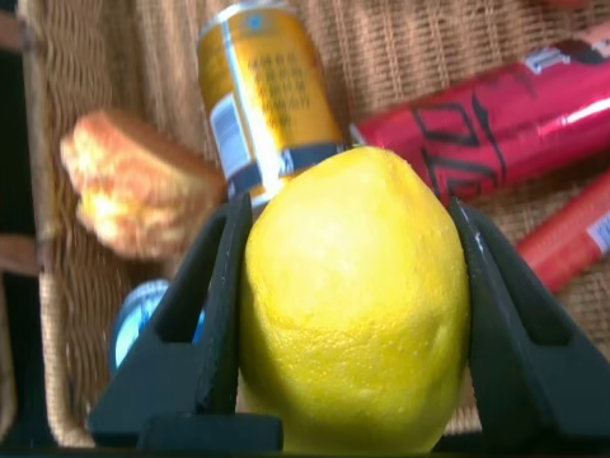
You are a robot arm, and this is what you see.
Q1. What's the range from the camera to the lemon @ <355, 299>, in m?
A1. Estimated at 0.089 m.

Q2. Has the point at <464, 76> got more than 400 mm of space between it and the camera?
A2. no

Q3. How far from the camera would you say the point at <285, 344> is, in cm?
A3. The camera is 9.4 cm from the point at <285, 344>.

